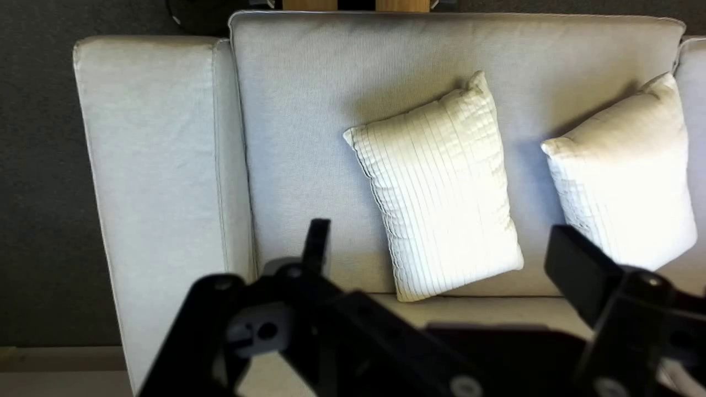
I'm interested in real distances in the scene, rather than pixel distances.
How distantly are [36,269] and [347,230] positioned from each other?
1282 mm

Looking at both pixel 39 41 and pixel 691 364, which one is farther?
pixel 39 41

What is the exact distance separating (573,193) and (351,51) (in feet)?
1.649

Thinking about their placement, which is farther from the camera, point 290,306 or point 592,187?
point 592,187

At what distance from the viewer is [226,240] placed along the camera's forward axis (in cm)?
80.0

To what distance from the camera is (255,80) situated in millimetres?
791

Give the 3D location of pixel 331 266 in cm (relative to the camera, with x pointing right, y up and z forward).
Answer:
(-5.6, -15.5, 93.0)

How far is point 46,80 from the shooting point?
127.9cm

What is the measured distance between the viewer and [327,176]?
0.860 m

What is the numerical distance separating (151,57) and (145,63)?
0.015 metres

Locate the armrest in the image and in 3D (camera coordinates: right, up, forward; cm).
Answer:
(157, 166), at (-36.8, 6.0, 75.0)

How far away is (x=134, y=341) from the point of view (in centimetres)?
87.0

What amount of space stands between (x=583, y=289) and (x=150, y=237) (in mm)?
814

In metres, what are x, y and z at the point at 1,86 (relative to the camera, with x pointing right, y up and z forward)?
(-1.115, 0.354, 1.274)

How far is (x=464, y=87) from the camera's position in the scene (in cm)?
81.8

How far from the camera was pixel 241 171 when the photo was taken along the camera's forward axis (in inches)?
32.52

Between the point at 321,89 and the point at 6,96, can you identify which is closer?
the point at 321,89

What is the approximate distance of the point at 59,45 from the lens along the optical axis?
1254 mm
